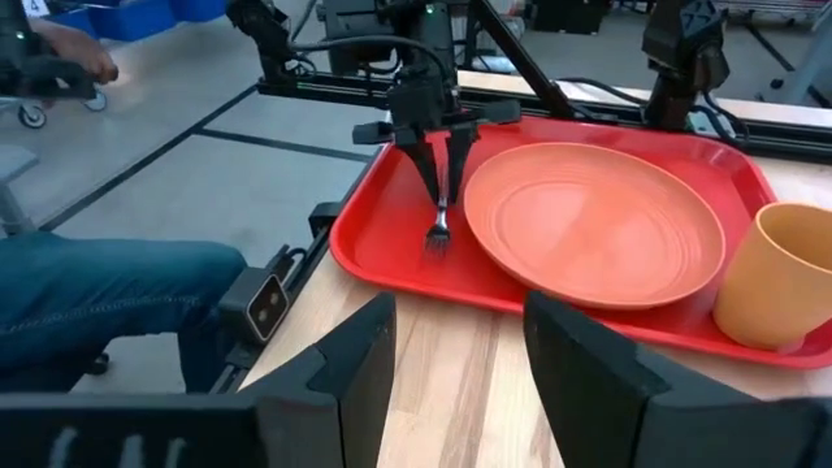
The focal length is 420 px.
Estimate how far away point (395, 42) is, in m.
0.375
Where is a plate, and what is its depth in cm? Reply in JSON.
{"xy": [599, 229], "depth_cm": 42.9}
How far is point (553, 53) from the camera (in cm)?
300.2
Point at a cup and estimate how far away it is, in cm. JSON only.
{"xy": [772, 306], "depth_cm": 30.4}
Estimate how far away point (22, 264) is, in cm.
65.3
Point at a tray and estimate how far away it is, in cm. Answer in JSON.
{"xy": [385, 220], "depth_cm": 45.8}
